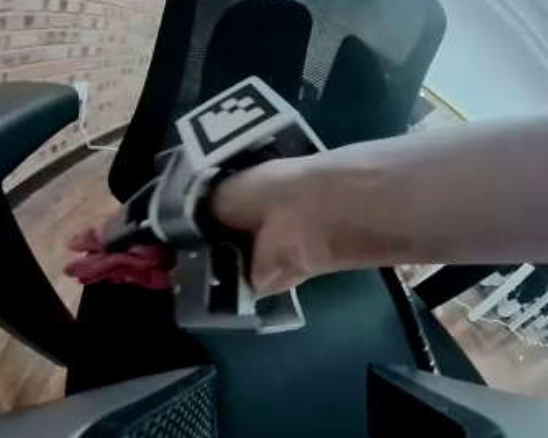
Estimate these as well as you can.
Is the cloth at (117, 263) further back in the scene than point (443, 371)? Nope.
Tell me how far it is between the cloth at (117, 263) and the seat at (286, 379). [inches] Approximately 7.1 in.
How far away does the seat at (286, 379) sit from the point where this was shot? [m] Approximately 0.200 m.
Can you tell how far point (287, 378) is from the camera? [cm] Approximately 20.2 cm.
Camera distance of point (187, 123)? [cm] Approximately 16.0 cm.
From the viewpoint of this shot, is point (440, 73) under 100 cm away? Nope.
